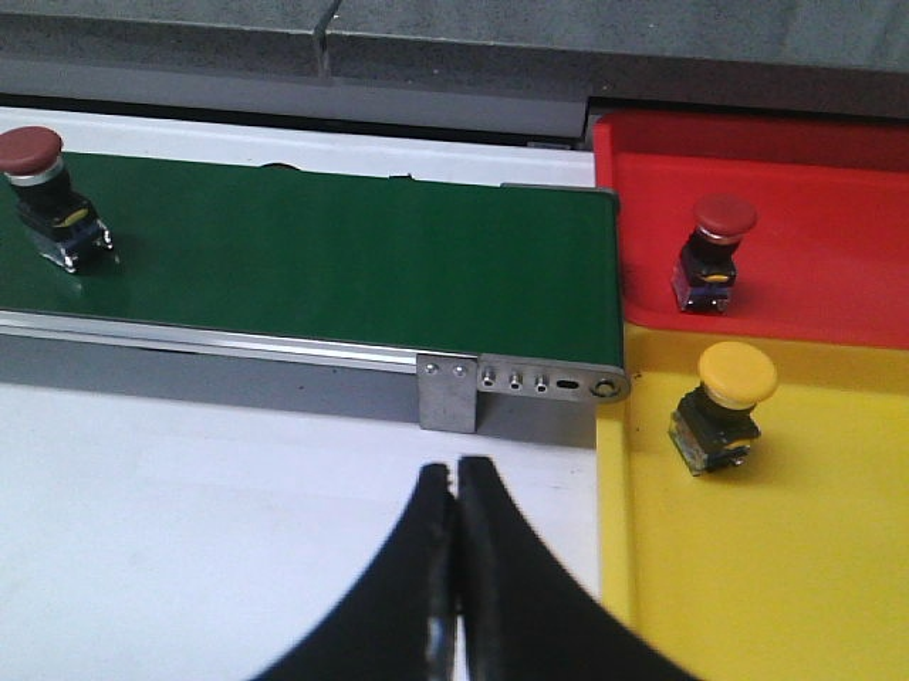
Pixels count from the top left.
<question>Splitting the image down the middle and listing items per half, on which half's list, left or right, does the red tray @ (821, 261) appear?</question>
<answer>Right.</answer>
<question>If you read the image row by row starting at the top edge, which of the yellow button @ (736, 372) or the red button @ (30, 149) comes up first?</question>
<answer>The red button.</answer>
